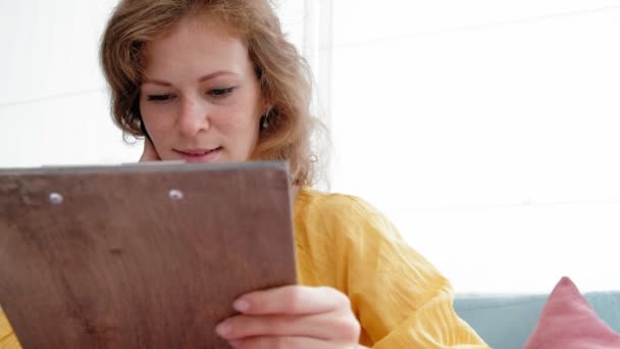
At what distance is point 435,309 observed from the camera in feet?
3.71

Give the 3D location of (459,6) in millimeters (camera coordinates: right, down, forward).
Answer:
(505, -567, 2295)

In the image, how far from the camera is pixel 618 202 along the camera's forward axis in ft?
6.70

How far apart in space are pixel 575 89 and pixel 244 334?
5.56 ft

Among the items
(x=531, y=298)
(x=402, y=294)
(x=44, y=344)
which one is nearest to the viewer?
(x=44, y=344)

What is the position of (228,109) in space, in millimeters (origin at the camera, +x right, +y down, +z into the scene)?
(-155, -124, 1296)

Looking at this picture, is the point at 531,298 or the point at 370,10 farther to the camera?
the point at 370,10

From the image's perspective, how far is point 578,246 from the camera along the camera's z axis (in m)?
2.11

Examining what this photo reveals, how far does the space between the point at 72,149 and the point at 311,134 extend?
6.59ft

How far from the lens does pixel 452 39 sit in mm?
2291

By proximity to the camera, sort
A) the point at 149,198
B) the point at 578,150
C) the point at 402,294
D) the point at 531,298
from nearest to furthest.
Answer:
the point at 149,198 < the point at 402,294 < the point at 531,298 < the point at 578,150

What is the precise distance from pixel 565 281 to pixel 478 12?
3.62 feet

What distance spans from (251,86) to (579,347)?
82 centimetres

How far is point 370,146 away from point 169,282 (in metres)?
1.79

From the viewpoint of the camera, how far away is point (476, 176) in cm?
224

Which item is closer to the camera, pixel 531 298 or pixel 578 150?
pixel 531 298

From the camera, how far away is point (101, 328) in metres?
0.72

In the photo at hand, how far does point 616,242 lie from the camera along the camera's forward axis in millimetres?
2061

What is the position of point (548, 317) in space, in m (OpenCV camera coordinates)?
(0.49, 0.30, 1.40)

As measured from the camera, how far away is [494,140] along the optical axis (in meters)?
2.20

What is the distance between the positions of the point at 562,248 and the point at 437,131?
1.79 ft

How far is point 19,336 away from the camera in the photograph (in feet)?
2.46

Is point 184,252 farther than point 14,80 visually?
No
